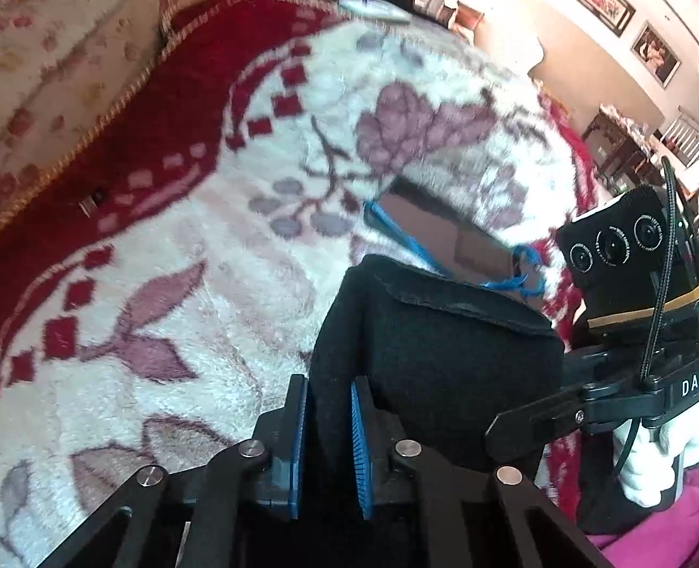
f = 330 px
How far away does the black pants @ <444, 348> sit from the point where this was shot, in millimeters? The camera is 126mm from the black pants @ <444, 348>.
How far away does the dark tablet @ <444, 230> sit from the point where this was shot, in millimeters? The camera is 255mm from the dark tablet @ <444, 230>.
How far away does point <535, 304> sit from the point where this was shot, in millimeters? The camera is 246mm from point <535, 304>.
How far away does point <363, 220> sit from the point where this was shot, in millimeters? The camera is 243mm from point <363, 220>.
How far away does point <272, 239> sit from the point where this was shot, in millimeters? The camera is 204mm from point <272, 239>.
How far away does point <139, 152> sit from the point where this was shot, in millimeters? The camera is 236mm from point <139, 152>.
